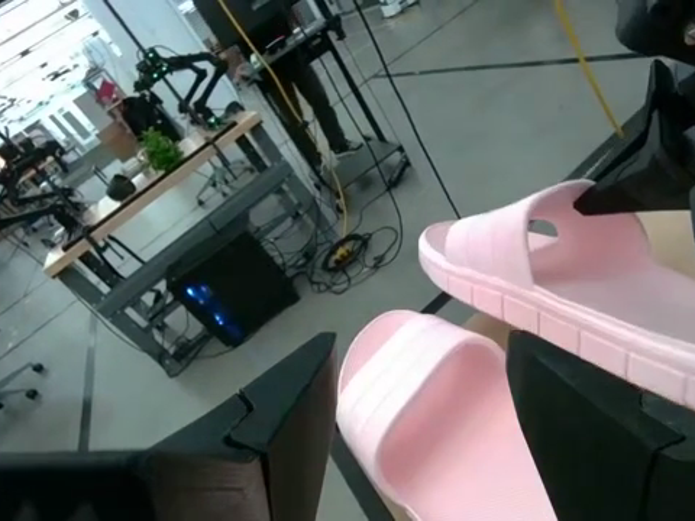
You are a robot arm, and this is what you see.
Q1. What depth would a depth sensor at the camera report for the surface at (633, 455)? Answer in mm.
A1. 60mm

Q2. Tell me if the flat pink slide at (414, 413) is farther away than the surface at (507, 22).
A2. no

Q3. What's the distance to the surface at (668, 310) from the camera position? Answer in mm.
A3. 232mm

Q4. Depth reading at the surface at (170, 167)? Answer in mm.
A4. 2344mm

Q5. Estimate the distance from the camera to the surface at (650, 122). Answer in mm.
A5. 224mm

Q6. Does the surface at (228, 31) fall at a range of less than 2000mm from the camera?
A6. no

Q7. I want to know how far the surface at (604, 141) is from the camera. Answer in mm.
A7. 2102mm

